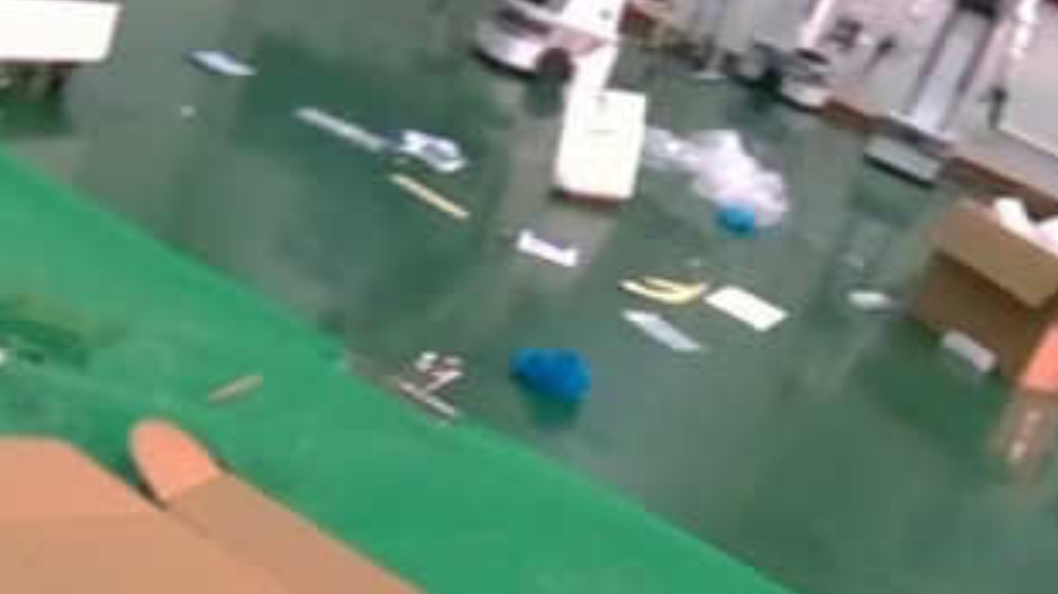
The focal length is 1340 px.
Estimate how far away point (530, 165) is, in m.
4.30
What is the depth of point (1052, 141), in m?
6.35
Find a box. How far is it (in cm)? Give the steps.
Location: (994, 285)
Edges: (1000, 369), (1055, 255)
Span in pixels = sqrt((1055 - 1000)^2 + (369 - 255)^2) = 127 px
Real span ≈ 38.0 cm
Depth = focal length * real span / span in pixels = 1340 * 38.0 / 127 = 400.9 cm
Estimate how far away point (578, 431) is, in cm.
265.0
